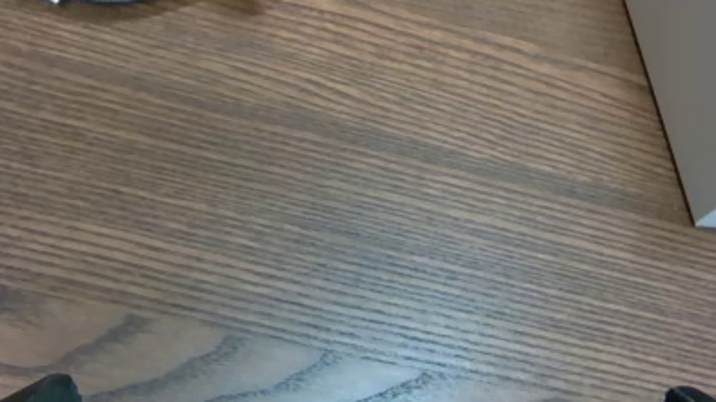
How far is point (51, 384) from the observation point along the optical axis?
8.9 cm

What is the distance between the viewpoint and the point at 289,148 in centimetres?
22.0

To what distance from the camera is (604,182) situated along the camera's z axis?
243mm

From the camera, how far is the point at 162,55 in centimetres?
23.0

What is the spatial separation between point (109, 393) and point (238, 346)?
0.123 feet

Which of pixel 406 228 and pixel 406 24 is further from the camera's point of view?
pixel 406 24

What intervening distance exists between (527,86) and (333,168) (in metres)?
0.10

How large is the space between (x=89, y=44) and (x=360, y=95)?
0.345ft

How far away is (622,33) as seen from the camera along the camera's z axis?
0.964 feet

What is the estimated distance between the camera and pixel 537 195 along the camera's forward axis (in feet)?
0.76

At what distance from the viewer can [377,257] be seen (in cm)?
20.6

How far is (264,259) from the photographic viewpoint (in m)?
0.20

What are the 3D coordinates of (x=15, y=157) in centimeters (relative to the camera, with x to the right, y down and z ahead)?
(-11.3, -1.4, 19.7)

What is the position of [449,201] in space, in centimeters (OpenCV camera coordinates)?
(3.5, 0.0, 22.3)

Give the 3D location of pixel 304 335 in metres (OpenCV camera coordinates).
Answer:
(-0.017, 0.042, 0.187)

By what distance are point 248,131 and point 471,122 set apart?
91 millimetres

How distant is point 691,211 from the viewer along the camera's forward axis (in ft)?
0.80

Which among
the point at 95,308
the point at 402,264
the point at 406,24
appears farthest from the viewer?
the point at 406,24

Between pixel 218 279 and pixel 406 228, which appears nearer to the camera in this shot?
pixel 218 279

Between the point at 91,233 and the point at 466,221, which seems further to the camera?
the point at 466,221

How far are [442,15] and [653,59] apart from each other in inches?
4.11

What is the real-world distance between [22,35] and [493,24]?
0.651 feet

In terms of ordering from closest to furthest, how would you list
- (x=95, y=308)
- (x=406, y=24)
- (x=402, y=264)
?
(x=95, y=308)
(x=402, y=264)
(x=406, y=24)
